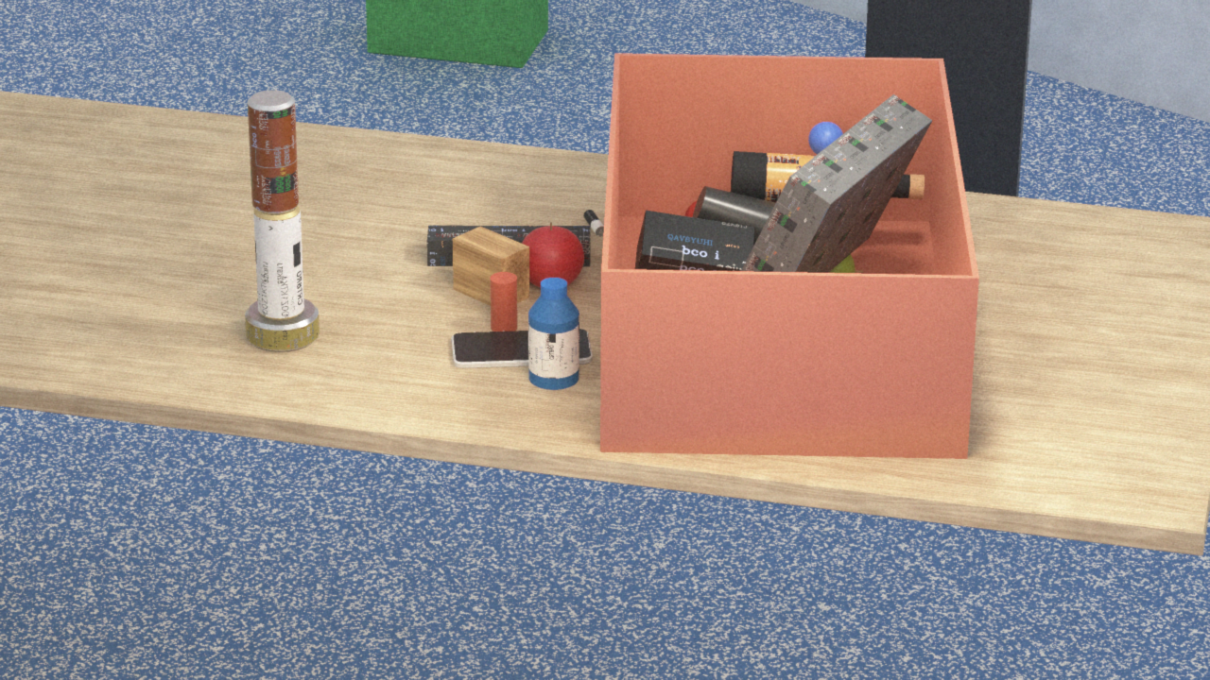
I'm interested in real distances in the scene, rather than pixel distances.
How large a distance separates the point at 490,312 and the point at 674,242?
0.236 meters

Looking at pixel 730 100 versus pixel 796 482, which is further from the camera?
pixel 730 100

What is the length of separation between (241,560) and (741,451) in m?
1.449

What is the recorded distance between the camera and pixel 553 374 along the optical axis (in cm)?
377.2

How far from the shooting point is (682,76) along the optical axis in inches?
161.04

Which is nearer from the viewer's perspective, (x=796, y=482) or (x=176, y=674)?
(x=796, y=482)

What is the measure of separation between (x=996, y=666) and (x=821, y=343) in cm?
122.0

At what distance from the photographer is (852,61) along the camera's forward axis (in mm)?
4075

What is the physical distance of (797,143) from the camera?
4127mm

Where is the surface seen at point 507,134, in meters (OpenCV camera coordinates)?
(-0.183, -0.385, 6.275)

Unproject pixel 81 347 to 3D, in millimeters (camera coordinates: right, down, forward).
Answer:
(-604, 8, 3866)

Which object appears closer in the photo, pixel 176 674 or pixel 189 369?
pixel 189 369

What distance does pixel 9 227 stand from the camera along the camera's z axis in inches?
163.28

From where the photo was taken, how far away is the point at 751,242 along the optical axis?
3920mm

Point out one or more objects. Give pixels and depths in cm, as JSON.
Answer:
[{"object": "ball", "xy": [823, 136], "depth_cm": 403.1}, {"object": "can", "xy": [282, 330], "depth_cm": 384.0}]

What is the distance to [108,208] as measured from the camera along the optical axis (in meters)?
4.198

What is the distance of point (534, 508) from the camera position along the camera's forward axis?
5.051 metres

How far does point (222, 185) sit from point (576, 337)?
2.287ft
